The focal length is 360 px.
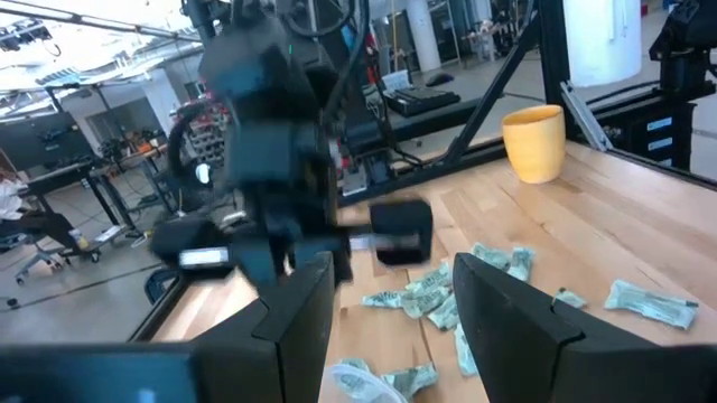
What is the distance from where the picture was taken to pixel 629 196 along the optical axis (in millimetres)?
444

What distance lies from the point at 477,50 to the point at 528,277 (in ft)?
13.362

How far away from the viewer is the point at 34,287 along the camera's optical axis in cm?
339.5

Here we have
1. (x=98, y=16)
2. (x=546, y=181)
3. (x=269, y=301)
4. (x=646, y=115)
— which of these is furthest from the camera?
(x=98, y=16)

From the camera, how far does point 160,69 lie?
3.760 meters

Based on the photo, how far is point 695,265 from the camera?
1.046 feet

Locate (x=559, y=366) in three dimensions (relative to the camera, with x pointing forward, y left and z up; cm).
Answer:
(5.9, -3.2, -2.6)

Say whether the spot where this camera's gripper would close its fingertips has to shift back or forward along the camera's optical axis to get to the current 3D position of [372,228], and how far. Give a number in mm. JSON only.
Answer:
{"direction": "forward", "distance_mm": 119}

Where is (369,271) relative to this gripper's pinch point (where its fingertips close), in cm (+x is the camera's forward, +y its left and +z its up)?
(36.6, 0.0, -6.8)

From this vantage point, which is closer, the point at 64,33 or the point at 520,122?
the point at 520,122

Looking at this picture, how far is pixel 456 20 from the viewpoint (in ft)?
12.542

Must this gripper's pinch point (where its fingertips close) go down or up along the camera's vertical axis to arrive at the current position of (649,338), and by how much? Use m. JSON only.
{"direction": "down", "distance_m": 0.082}

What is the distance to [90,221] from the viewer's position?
143.86 inches

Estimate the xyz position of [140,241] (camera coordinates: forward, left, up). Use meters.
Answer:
(3.634, 2.227, -0.364)

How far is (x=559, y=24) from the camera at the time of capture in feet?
2.007

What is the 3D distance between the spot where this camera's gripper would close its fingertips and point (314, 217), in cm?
13.3

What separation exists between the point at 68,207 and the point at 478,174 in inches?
168.76

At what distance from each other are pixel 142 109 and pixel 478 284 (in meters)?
4.490

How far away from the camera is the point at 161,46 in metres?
3.713

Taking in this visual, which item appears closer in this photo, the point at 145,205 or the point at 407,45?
the point at 145,205

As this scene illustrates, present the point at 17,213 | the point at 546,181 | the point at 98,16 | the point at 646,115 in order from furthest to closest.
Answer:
the point at 98,16 > the point at 17,213 > the point at 646,115 > the point at 546,181

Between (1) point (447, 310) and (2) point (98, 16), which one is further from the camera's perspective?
(2) point (98, 16)

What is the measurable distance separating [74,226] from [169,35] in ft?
7.074

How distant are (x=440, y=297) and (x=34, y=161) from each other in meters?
4.250

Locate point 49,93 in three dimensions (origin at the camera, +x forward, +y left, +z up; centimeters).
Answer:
(348.6, 302.4, 108.5)

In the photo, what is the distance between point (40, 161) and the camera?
3.312 metres

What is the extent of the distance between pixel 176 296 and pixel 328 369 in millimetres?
337
